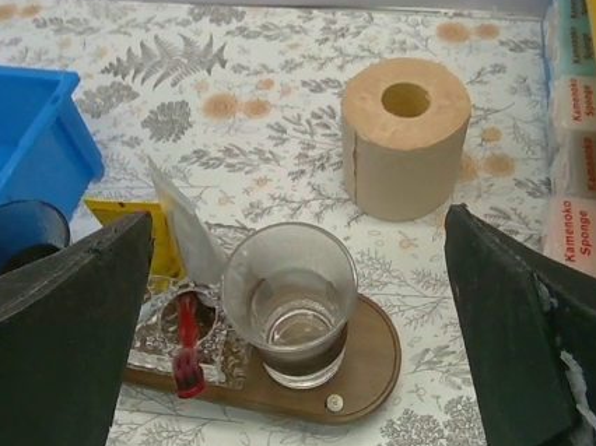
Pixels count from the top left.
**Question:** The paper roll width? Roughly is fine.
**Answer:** Approximately 10 cm

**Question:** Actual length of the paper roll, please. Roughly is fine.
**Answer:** Approximately 14 cm

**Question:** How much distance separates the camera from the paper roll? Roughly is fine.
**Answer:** Approximately 48 cm

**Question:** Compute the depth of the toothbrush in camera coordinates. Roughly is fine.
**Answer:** Approximately 27 cm

